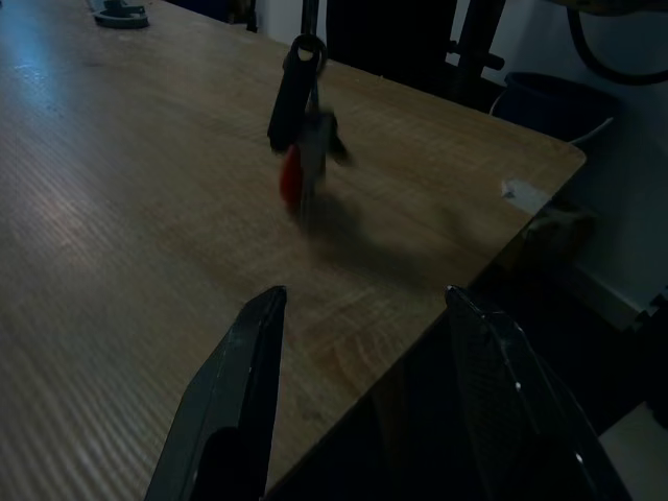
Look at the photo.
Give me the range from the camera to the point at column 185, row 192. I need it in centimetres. about 25.9 cm
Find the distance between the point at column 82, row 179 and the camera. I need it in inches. about 10.1 in
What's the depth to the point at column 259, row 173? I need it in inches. about 11.3 in
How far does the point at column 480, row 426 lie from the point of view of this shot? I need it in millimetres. about 81 mm
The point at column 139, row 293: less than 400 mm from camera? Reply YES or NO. YES
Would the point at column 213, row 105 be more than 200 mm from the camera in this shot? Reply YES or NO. YES
